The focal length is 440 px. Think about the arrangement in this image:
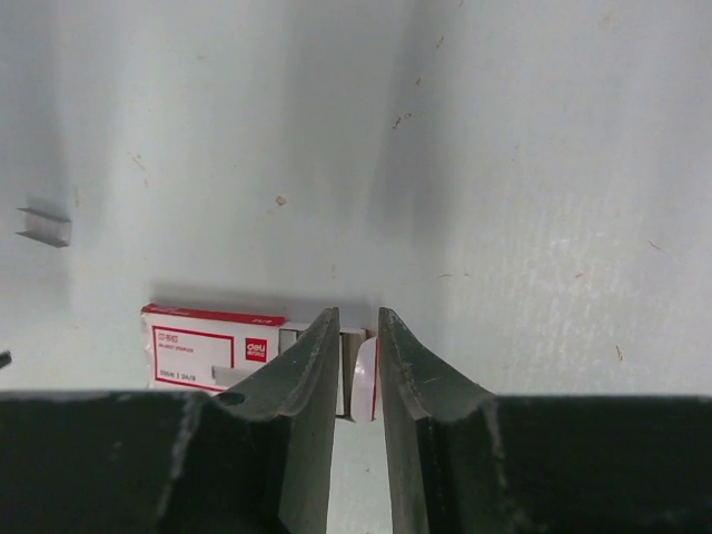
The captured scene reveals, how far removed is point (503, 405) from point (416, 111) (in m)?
0.15

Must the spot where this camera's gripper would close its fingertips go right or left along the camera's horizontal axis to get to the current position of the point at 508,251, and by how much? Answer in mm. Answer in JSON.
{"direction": "right", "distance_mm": 57}

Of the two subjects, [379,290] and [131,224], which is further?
[131,224]

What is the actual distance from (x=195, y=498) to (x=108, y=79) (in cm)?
21.2

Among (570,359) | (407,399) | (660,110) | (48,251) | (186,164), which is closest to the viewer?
(407,399)

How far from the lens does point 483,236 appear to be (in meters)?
0.17

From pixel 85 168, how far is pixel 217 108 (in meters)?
0.07

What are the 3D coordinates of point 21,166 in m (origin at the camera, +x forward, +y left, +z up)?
(0.210, 0.166, 0.051)

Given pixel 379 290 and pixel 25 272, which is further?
pixel 25 272

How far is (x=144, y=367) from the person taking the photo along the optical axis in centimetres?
21.5

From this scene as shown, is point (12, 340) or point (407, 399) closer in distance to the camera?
point (407, 399)

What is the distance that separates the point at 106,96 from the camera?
19.2cm

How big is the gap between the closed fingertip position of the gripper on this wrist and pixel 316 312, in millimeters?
43

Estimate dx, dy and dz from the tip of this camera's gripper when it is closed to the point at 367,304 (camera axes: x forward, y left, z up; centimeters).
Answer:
(3.3, -0.4, 0.3)

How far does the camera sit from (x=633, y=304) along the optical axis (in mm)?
157

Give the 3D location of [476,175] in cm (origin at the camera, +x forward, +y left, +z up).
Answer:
(16.3, -4.3, 3.6)

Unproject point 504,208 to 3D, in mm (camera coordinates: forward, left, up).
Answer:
(163, -54, 23)

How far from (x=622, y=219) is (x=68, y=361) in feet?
0.87

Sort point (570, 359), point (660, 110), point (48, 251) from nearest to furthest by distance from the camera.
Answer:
point (660, 110) → point (570, 359) → point (48, 251)

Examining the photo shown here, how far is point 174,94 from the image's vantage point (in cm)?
18.4

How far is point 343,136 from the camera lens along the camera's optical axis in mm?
172

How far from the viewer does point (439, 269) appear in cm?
17.3

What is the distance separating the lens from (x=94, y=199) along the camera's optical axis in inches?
8.01

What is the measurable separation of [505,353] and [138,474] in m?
0.16

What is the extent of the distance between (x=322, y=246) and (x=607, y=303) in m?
0.11

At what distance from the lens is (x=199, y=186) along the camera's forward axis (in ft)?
0.62

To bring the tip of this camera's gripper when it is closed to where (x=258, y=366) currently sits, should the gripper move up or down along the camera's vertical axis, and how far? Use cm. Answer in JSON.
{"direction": "down", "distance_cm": 2.5}
